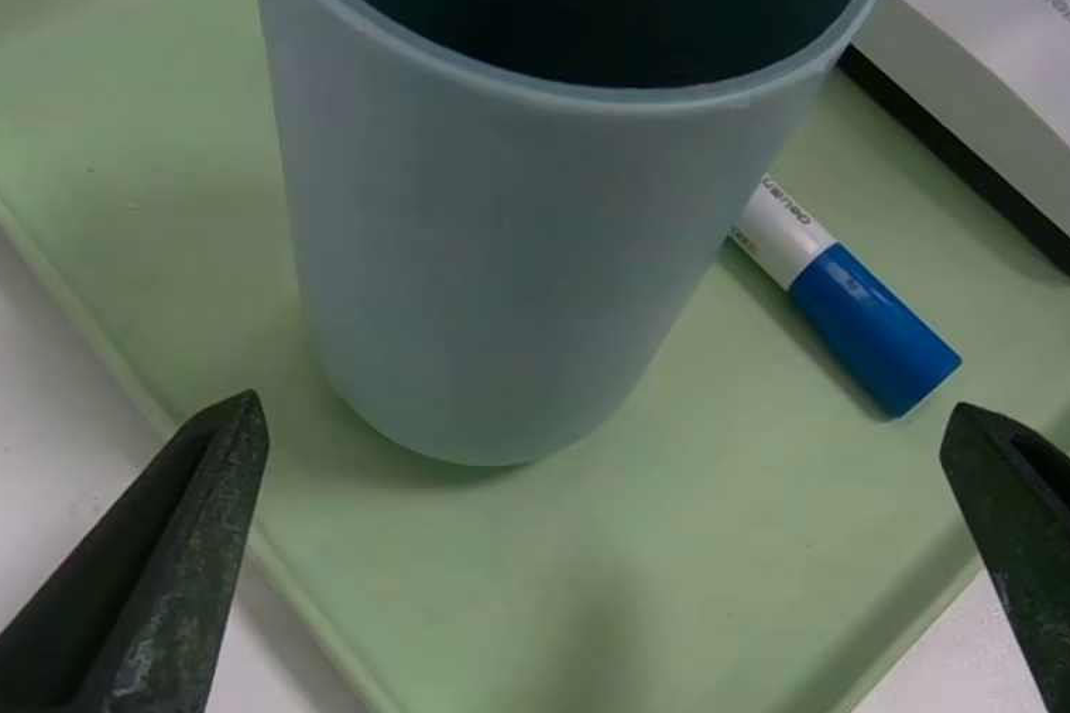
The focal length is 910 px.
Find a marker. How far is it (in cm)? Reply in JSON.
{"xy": [890, 350], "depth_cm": 19.4}
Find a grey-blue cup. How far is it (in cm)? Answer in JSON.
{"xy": [544, 96], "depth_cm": 8.5}
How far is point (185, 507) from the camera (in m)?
0.096
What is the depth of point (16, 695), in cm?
7.5
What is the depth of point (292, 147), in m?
0.116
